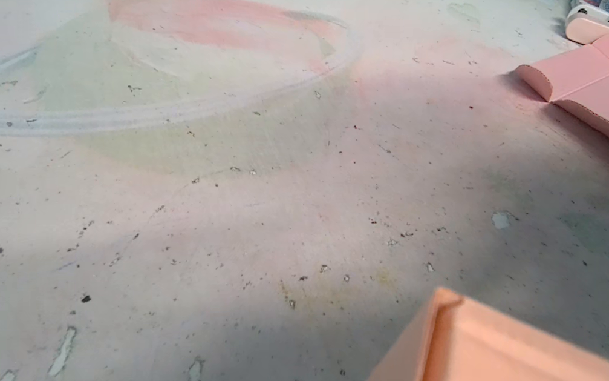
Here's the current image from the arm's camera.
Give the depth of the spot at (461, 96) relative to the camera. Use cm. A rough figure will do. 31 cm
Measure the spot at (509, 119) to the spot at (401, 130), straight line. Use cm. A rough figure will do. 10 cm
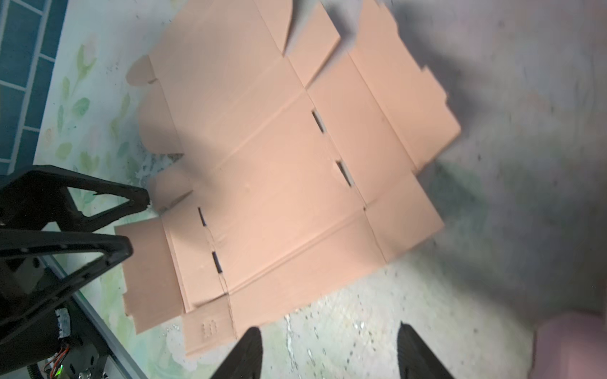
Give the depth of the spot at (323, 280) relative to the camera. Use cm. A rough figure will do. 18 cm
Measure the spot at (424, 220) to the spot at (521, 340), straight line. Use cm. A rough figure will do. 8 cm
